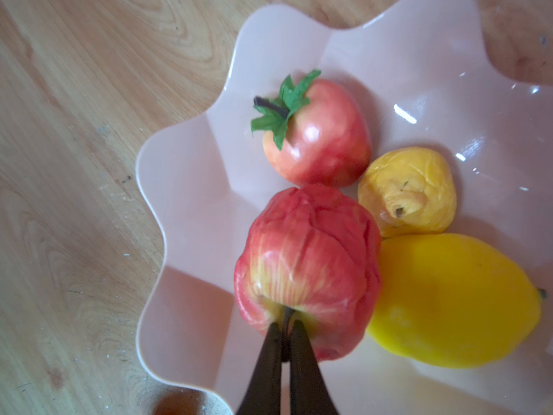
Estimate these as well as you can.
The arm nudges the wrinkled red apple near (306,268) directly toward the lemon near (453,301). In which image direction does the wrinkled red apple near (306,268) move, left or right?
right
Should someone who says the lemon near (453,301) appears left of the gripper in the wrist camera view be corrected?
yes
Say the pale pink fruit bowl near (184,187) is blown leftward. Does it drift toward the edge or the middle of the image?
the edge
